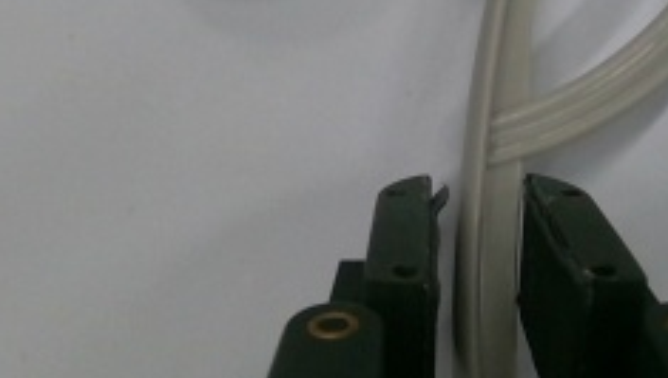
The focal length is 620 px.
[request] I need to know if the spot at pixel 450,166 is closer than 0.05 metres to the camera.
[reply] Nope
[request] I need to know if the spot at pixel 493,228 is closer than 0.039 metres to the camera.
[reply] Nope
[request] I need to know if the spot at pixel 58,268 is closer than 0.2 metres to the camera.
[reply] Yep
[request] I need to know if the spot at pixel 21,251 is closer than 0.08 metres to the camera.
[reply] Nope
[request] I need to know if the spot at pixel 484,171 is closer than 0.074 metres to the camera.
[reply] Nope
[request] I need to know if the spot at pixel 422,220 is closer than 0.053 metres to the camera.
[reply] Nope
